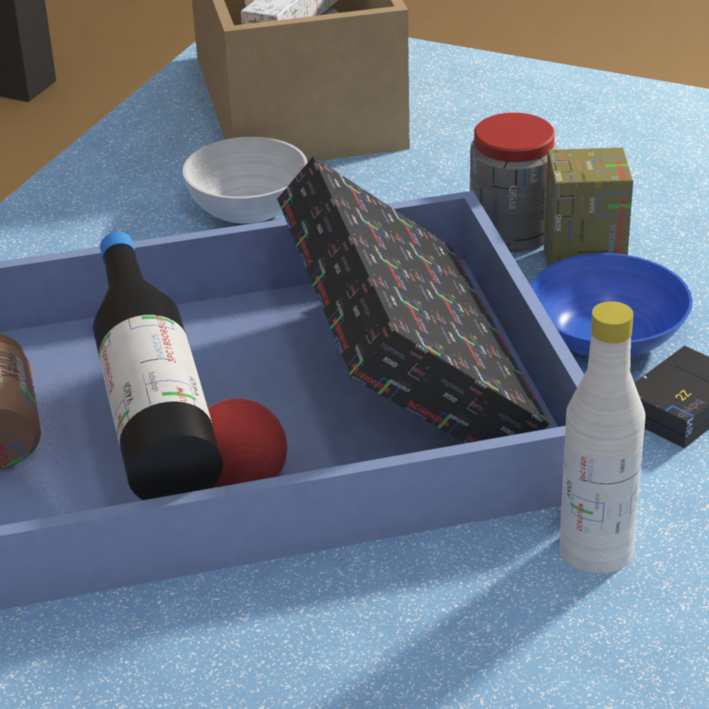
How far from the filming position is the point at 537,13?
420.5 centimetres

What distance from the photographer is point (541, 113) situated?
202.7 cm

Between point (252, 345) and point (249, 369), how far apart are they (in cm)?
3.8

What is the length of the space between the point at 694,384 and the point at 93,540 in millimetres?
549

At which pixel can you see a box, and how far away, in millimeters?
(587,203), 1674 millimeters

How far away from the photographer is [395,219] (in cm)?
164.4

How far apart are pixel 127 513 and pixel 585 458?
357 mm

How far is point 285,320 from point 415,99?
0.486 m

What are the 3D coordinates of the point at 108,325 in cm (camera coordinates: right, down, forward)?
(-20.7, -2.5, 145.7)

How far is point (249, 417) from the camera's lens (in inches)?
56.20

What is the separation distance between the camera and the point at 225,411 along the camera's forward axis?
143.1 cm

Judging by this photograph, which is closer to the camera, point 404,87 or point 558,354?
point 558,354

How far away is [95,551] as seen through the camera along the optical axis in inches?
53.56

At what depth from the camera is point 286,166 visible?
1881 mm

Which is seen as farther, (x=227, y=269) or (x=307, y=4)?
(x=307, y=4)

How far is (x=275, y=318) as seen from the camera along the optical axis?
1.688 metres

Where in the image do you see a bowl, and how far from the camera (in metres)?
[615, 282], 1.686 metres

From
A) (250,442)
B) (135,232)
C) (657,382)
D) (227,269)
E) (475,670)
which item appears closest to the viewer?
(475,670)

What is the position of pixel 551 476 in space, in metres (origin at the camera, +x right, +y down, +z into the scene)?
(0.162, 0.100, 1.432)
